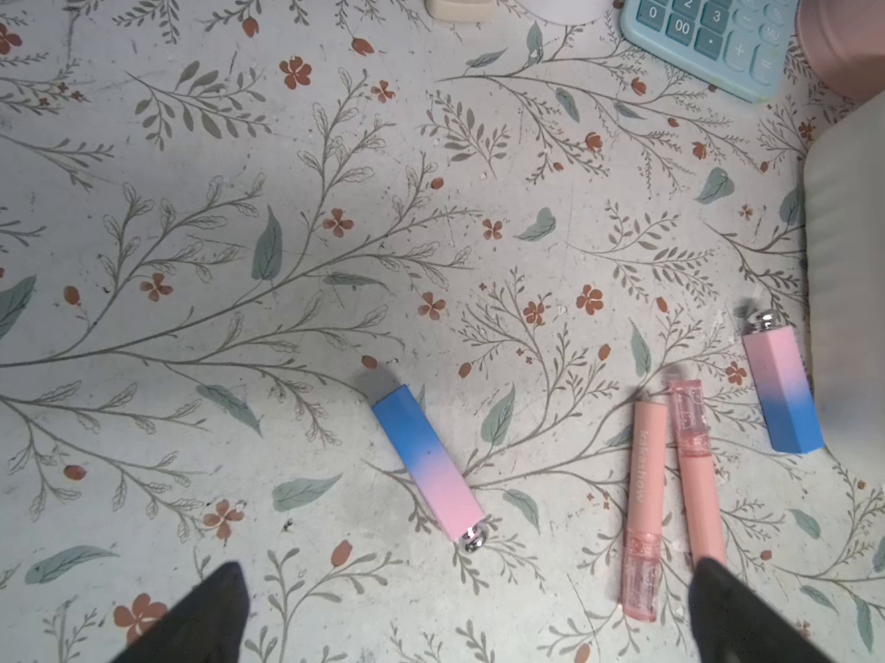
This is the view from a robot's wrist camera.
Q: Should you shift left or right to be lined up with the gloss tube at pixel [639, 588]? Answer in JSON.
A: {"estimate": "right"}
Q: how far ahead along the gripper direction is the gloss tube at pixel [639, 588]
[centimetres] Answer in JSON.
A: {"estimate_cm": 8.5}
